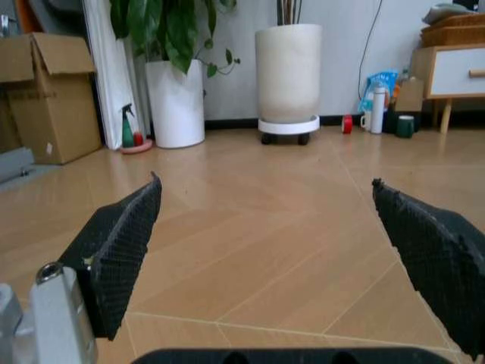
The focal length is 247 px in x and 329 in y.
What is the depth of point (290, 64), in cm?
138.1
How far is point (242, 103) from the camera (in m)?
2.031
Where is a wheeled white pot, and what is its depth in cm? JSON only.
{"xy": [287, 75], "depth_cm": 139.7}
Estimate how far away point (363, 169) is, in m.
1.110
